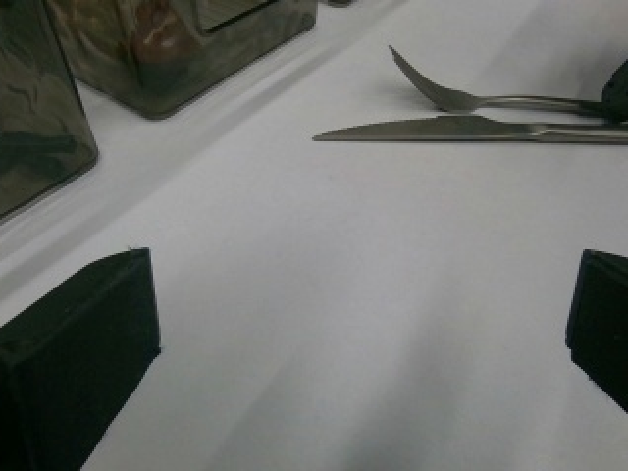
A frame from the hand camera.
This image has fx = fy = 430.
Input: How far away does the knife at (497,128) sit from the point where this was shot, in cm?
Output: about 23.3 cm
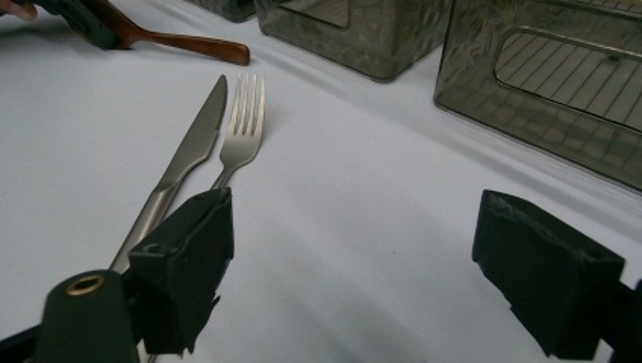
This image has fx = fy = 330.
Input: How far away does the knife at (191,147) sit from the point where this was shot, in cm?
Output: about 20.4 cm
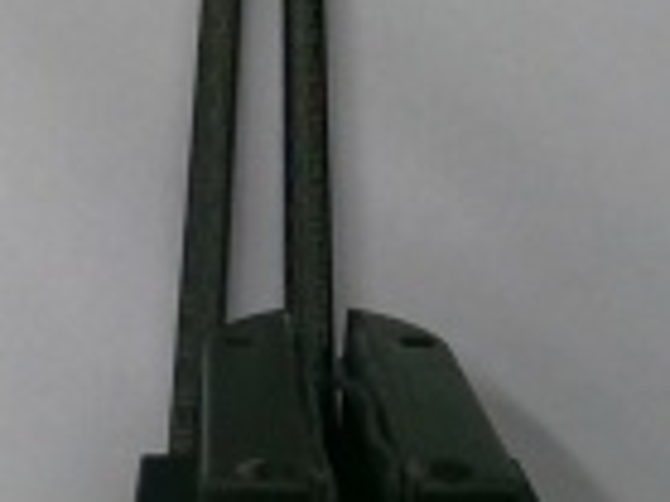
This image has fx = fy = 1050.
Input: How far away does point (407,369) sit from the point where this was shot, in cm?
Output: about 8.8 cm
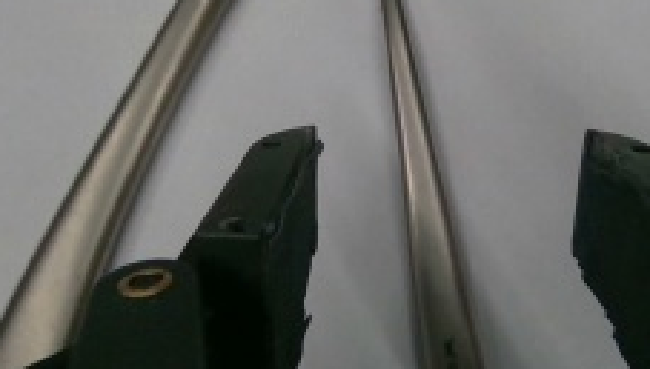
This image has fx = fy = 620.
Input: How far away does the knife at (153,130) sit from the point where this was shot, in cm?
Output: about 14.5 cm
